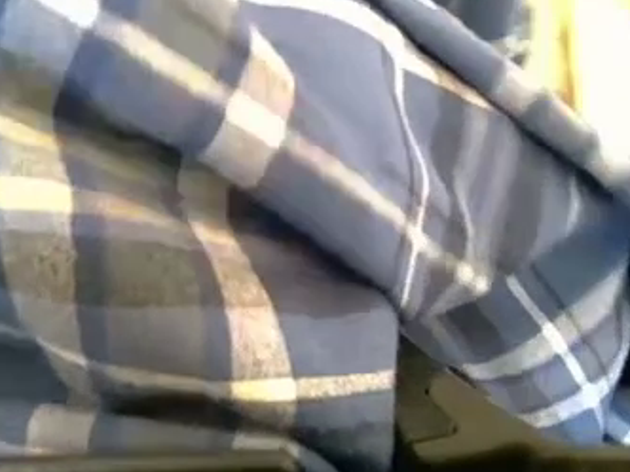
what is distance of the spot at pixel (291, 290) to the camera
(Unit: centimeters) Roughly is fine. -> 7
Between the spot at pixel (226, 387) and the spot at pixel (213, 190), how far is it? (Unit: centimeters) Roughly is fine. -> 2
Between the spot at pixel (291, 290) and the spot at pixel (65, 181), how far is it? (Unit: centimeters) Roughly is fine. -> 3
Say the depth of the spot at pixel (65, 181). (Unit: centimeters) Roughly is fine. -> 6
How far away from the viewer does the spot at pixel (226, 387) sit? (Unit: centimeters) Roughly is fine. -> 6
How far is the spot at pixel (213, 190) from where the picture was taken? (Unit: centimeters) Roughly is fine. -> 7
